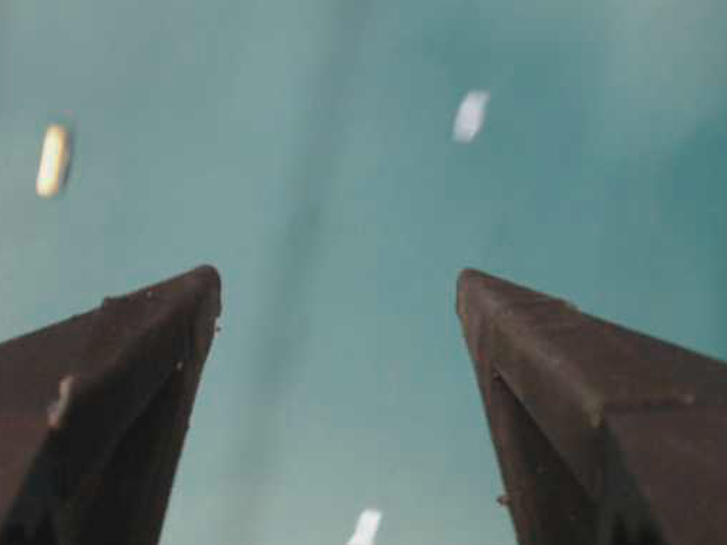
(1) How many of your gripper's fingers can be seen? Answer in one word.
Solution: Two
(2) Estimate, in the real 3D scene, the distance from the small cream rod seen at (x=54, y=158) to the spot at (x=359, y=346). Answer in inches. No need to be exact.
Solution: 6 in
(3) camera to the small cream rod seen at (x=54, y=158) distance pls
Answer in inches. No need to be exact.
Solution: 16 in
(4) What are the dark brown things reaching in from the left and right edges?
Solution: Your gripper's fingers
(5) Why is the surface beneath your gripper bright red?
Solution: The surface isn't red; it is a blue-green teal colour.
